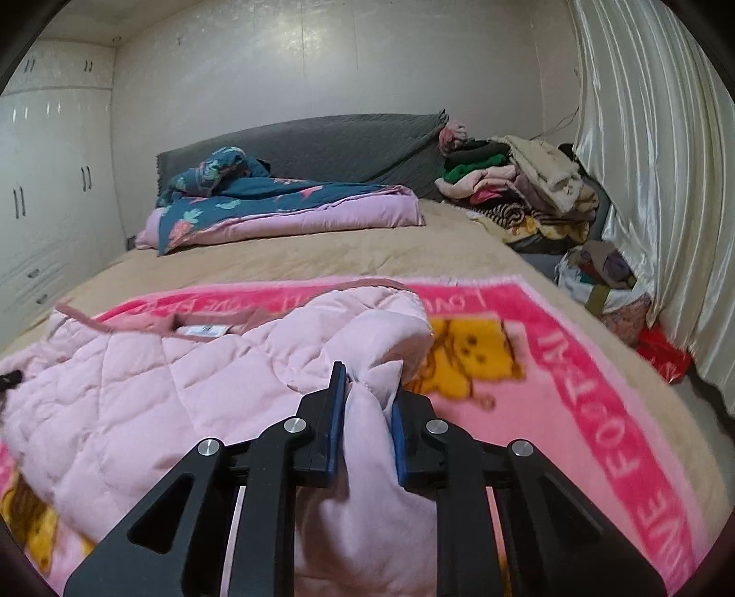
Which is the closer of the two, point (558,352) or point (438,96)?
point (558,352)
So how far away from us is point (248,72) in this picture?
around 148cm
What's the depth of point (344,490) in this frame?
around 7cm
Let me know the depth of point (314,164).
around 166cm
Find the depth of point (338,151).
around 164cm
What distance is point (278,92) from the camera at?
around 159cm
Measure point (248,72) to point (344,490), straight line.
around 245cm
